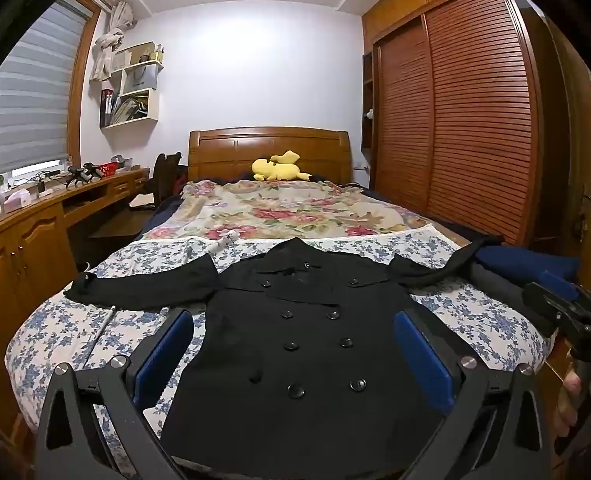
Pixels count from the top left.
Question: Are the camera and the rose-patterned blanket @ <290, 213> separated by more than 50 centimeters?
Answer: yep

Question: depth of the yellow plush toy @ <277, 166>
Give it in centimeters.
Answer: 172.4 centimeters

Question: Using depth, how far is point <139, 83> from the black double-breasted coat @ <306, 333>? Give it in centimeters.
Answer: 214.0 centimeters

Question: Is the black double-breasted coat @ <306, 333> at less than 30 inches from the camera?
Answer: yep

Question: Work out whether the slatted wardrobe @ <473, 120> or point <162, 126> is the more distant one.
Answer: point <162, 126>

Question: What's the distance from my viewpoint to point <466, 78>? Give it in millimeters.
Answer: 706 millimeters

